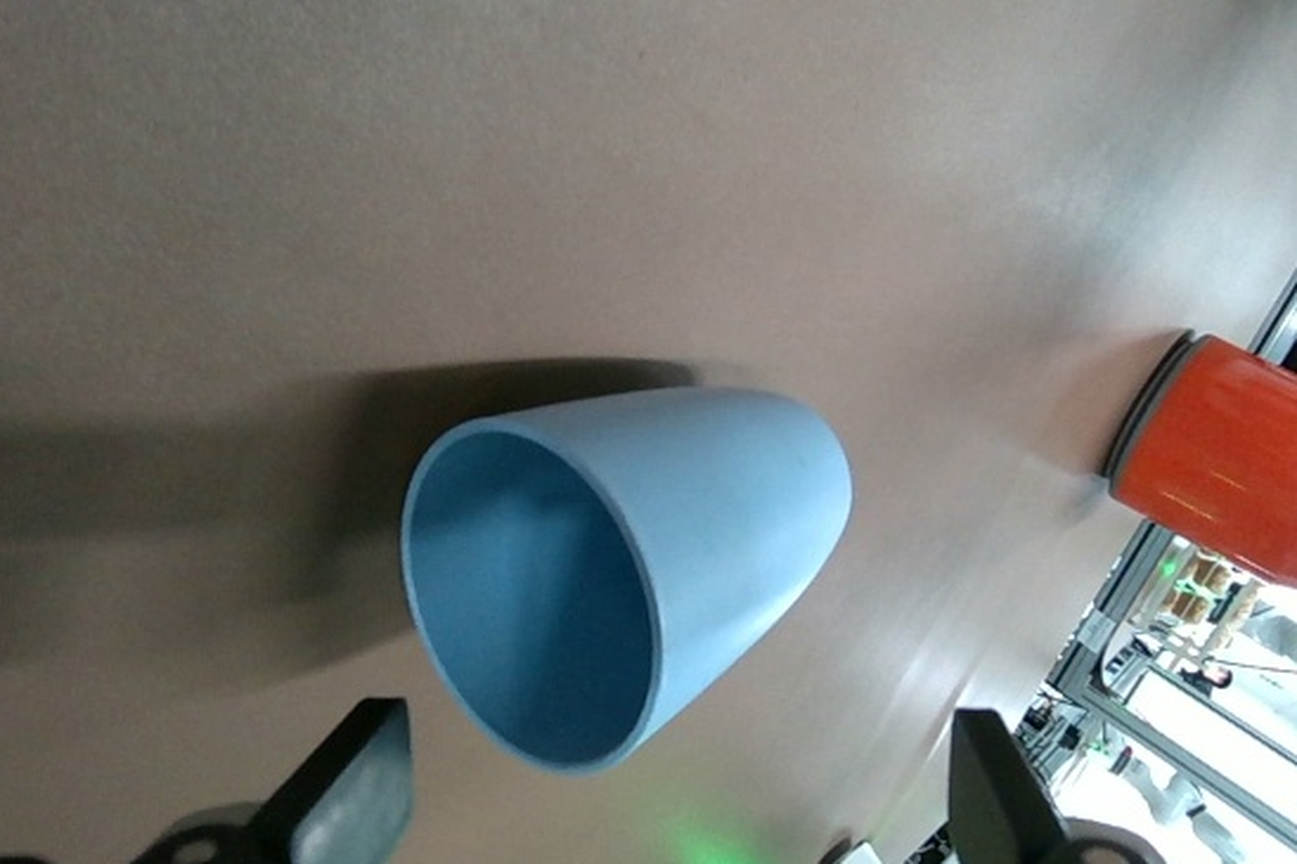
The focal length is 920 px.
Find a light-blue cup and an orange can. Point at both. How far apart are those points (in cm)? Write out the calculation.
Light-blue cup: pixel (585, 611), depth ~ 23.4 cm
Orange can: pixel (1243, 458), depth ~ 77.5 cm
Offset in the image plane ~ 46.8 cm
Depth offset = 77.5 - 23.4 = 54.1 cm
Total distance = sqrt(offset in the image plane**2 + depth offset**2) = sqrt(46.8**2 + 54.1**2) = 71.5 cm
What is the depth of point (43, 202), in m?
0.12
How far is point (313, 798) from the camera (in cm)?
12.0
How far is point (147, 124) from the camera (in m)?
0.13
